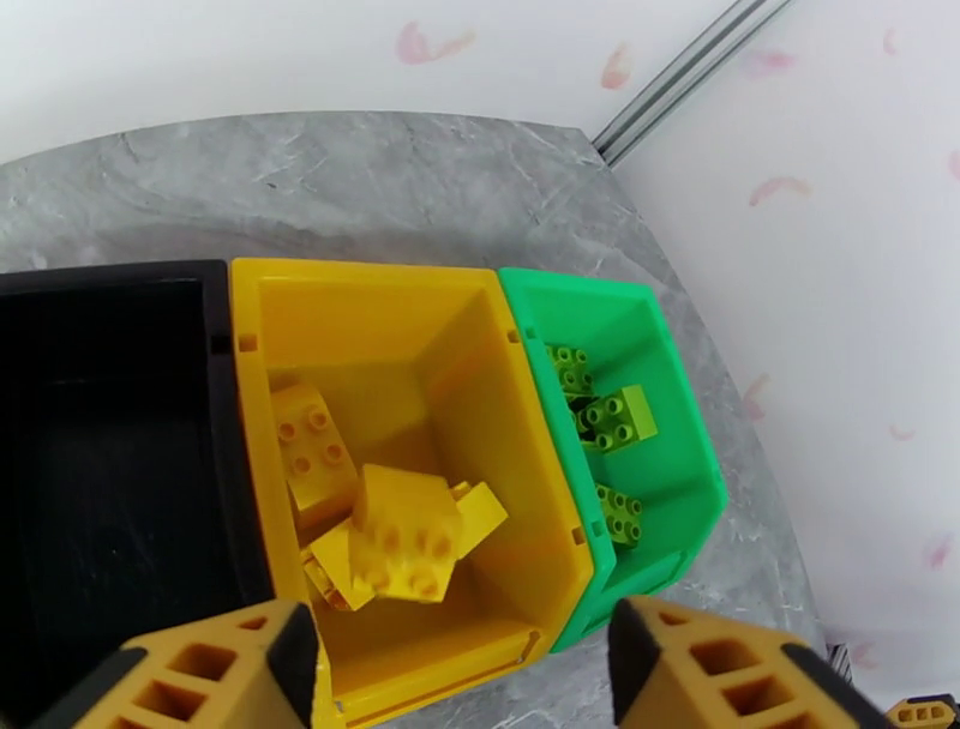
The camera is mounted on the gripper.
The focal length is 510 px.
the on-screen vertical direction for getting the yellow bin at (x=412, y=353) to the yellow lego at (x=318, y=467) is down
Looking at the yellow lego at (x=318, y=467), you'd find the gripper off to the right in this shot.
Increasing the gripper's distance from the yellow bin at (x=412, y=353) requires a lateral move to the right.
